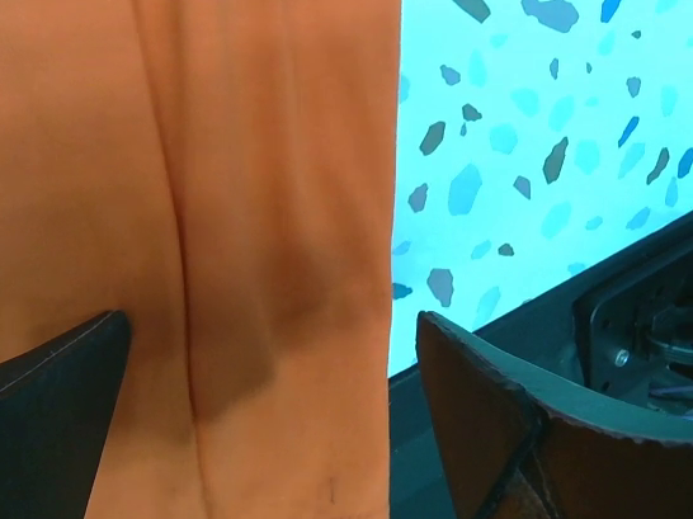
> Sighting down the gripper, is the orange cloth near (138, 122) within 1in of that line?
No.
